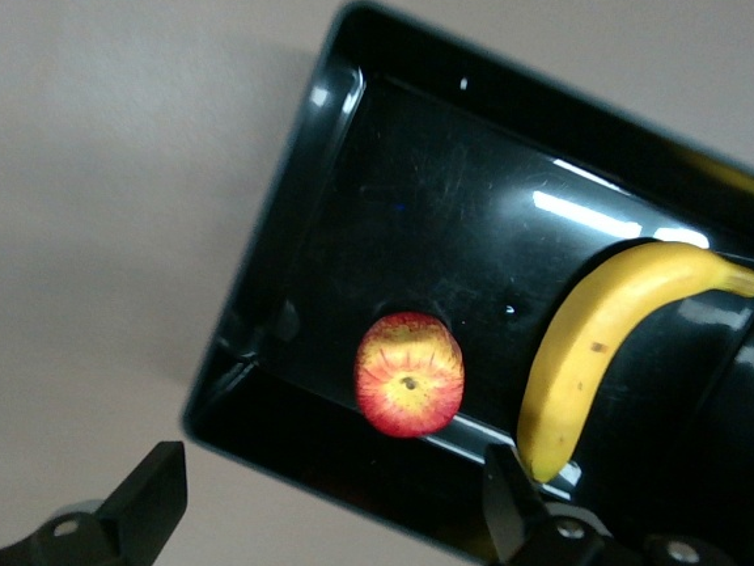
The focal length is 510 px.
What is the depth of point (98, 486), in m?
0.39
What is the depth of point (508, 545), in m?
0.12
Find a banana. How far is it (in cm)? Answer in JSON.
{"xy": [585, 351], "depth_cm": 30.8}
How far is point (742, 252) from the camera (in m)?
0.33
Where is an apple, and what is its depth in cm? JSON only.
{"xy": [409, 372], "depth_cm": 29.3}
